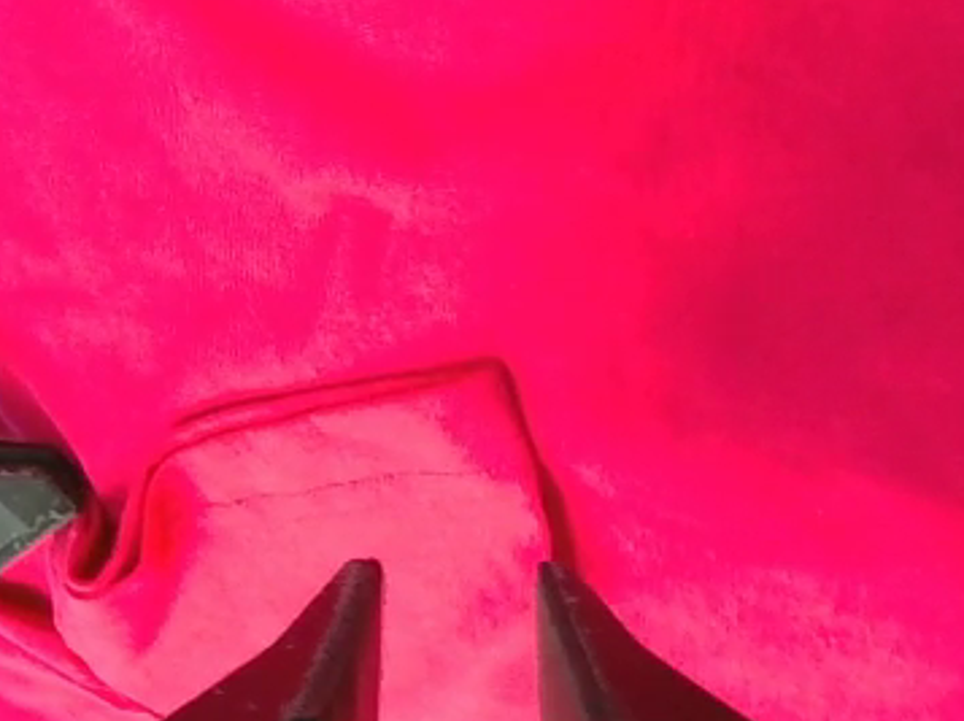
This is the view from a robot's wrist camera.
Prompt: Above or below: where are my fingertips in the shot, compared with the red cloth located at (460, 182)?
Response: The fingertips appear below the red cloth located at (460, 182) in the shot.

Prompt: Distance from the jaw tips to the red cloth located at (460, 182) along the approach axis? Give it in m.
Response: Close to 0.044 m.

